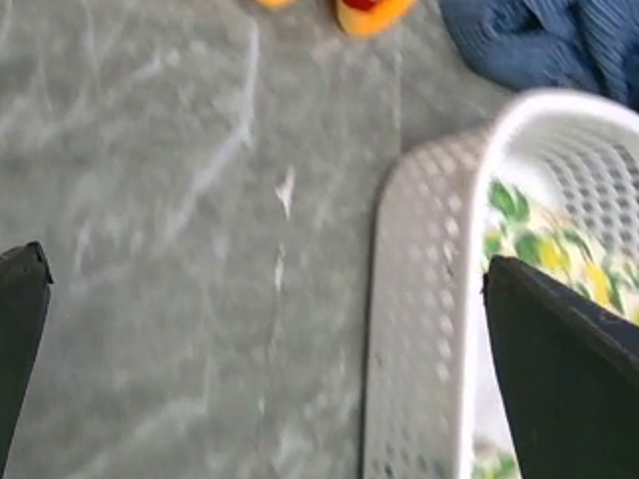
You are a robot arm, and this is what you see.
Tell me the distance between the camera and the point at <150, 312>.
A. 34 centimeters
B. 136 centimeters
C. 68 centimeters
-> A.
camera-to-point at <529, 251> minus camera-to-point at <480, 280>?
A. 5 centimeters
B. 3 centimeters
C. 10 centimeters
-> C.
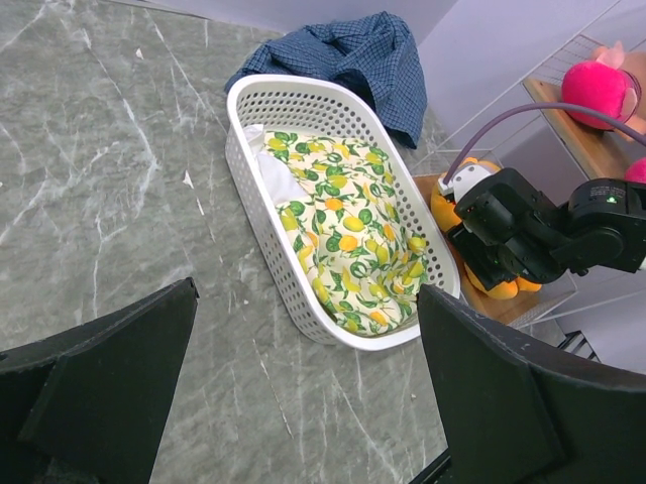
Tell me the distance between the camera and the point at <435, 253>.
A. 53 centimeters
B. 78 centimeters
-> A.
camera-to-point at <442, 406> minus camera-to-point at <528, 457>?
A. 5 centimeters
B. 12 centimeters
C. 8 centimeters
-> A.
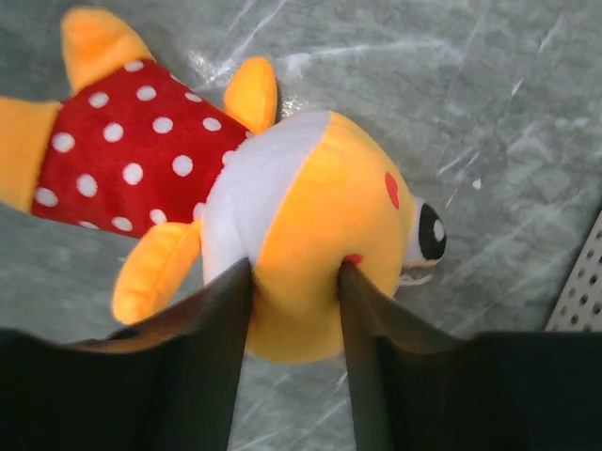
Tell me the distance between the camera and the point at <507, 201>.
A. 15 centimeters
B. 21 centimeters
-> B.
camera-to-point at <414, 150> minus camera-to-point at <209, 369>?
A. 28 centimeters
B. 12 centimeters
C. 19 centimeters
D. 43 centimeters
-> B.
